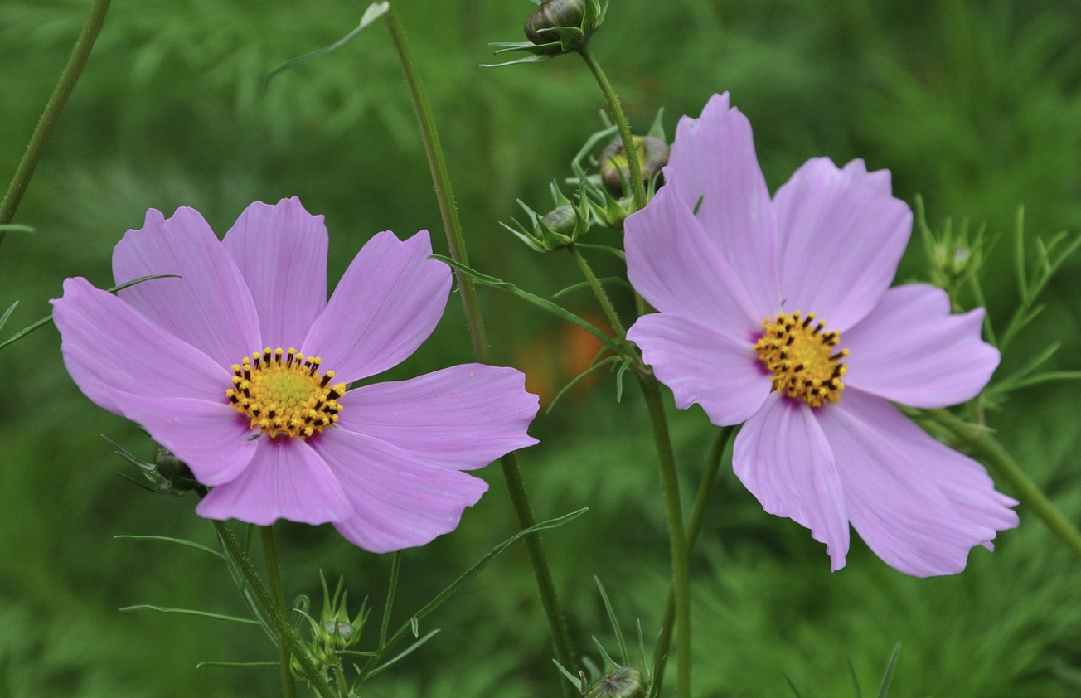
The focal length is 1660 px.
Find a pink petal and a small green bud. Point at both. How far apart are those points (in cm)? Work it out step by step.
Pink petal: pixel (729, 195), depth: about 26.3 cm
Small green bud: pixel (160, 471), depth: about 21.9 cm
Gap across the image: about 9.0 cm
Depth gap = 26.3 - 21.9 = 4.4 cm
Straight-line distance = sqrt(gap across the image^2 + depth gap^2) = sqrt(9.0^2 + 4.4^2) = 10.0 cm
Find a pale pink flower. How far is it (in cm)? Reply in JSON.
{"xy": [814, 347], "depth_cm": 27.0}
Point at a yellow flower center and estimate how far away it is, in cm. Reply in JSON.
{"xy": [285, 394], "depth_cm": 23.9}
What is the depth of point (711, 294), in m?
0.262
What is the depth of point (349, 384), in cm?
24.3
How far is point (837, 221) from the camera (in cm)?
28.2
